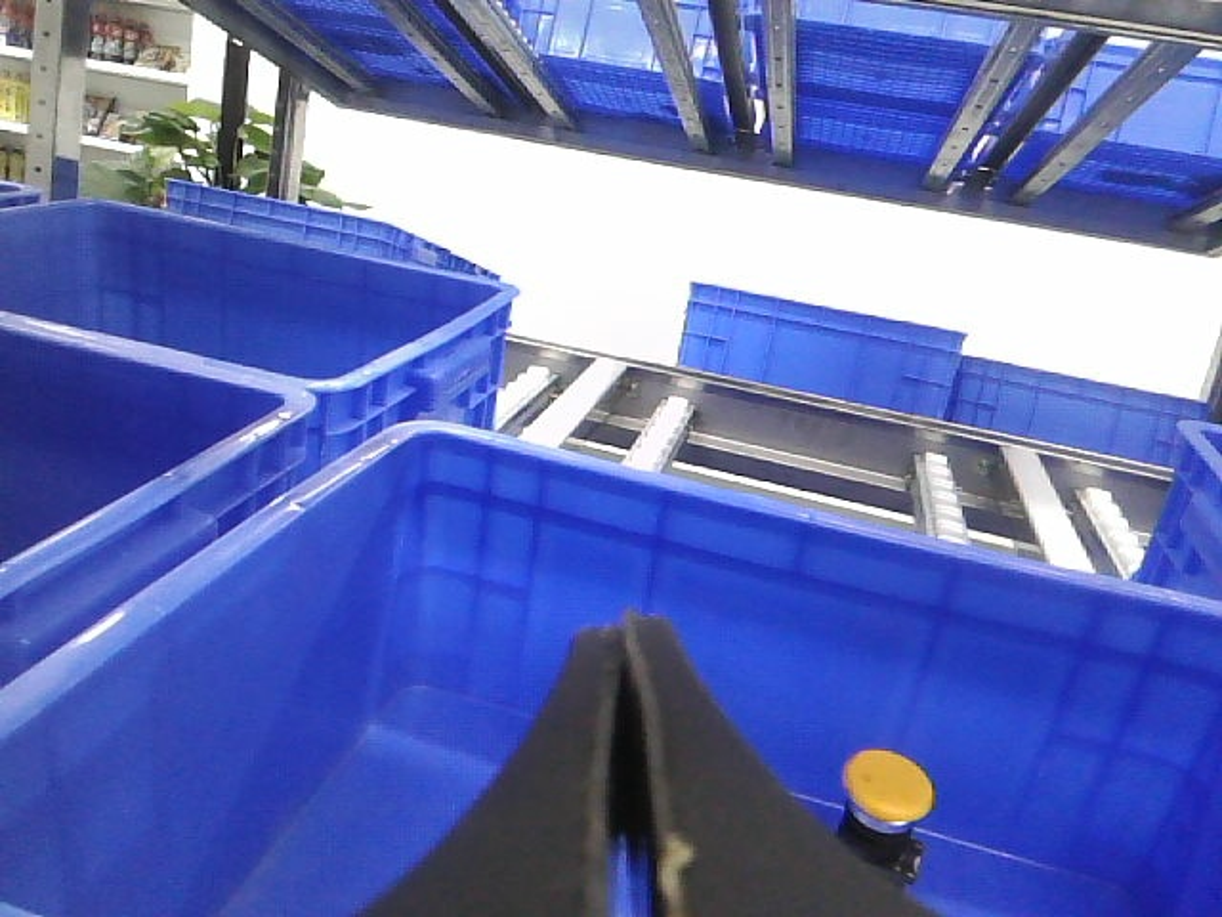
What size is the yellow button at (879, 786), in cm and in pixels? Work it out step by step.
Real span ≈ 3.8 cm
Edge pixels: (844, 786), (932, 786)
Span in the image = 932 − 844 = 88 px
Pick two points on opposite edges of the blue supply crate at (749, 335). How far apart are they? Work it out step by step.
Real span ≈ 42.5 cm
Edge pixels: (686, 325), (954, 376)
Span in the image = √((954 − 686)² + (376 − 325)²) = 273 px
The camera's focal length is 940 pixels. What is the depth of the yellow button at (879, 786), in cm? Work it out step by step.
Depth = focal length × real span ÷ span in the image = 940 × 3.8 ÷ 88 = 40.6 cm
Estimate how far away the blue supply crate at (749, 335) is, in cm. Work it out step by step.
Depth = focal length × real span ÷ span in the image = 940 × 42.5 ÷ 273 = 146.3 cm
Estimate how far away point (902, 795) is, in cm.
40.3
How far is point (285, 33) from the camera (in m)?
1.719
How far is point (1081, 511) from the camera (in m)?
1.045
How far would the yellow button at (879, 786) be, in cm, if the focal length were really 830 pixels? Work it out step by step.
Depth = focal length × real span ÷ span in the image = 830 × 3.8 ÷ 88 = 35.8 cm
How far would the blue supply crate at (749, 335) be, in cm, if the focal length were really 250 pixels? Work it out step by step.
Depth = focal length × real span ÷ span in the image = 250 × 42.5 ÷ 273 = 38.9 cm
